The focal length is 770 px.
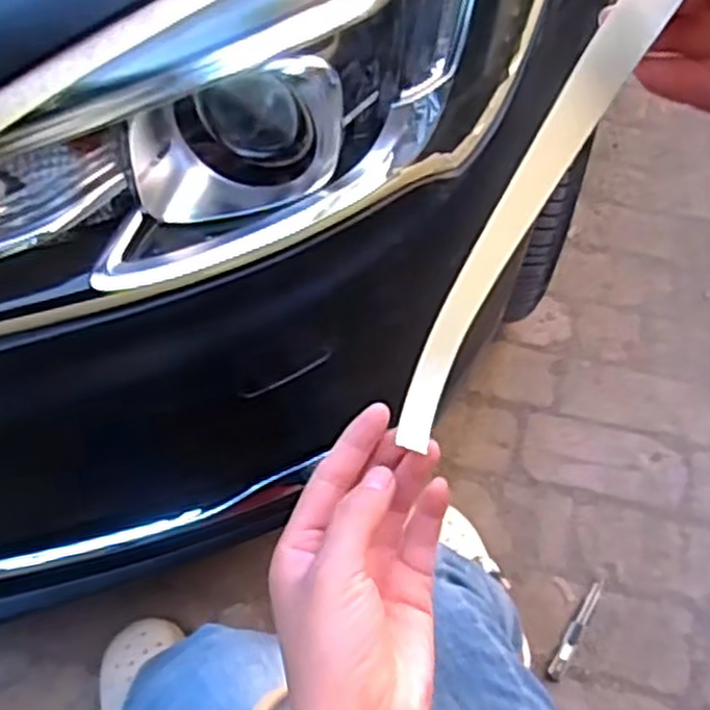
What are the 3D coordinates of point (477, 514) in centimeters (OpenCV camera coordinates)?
(16.6, 21.7, 101.5)

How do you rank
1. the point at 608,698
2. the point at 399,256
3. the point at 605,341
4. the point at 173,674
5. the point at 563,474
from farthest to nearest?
1. the point at 605,341
2. the point at 563,474
3. the point at 608,698
4. the point at 399,256
5. the point at 173,674

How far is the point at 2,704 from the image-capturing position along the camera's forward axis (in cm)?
88.5

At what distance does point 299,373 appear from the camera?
1.836 feet

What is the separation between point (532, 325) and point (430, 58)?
754 mm

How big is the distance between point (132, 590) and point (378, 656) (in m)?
0.739

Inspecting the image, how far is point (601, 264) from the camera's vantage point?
1.273 m

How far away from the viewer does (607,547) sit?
98.2cm

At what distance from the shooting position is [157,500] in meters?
0.601

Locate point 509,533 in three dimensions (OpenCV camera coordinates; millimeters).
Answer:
(206, 239, 998)

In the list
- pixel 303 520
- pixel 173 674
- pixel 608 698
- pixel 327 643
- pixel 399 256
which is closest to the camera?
pixel 327 643

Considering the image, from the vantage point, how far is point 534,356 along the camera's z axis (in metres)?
1.153

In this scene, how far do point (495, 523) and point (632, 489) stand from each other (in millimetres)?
203

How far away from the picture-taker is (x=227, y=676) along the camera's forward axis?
0.455 meters

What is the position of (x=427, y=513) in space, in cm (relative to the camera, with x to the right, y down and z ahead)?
(3.3, 7.2, 34.2)

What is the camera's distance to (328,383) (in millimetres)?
566

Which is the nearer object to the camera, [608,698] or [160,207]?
[160,207]

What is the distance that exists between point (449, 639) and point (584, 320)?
833 millimetres

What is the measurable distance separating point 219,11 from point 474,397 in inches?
29.91

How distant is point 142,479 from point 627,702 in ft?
2.116

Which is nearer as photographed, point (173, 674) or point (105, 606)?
point (173, 674)

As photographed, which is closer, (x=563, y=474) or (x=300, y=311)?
(x=300, y=311)

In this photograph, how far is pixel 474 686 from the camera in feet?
1.510
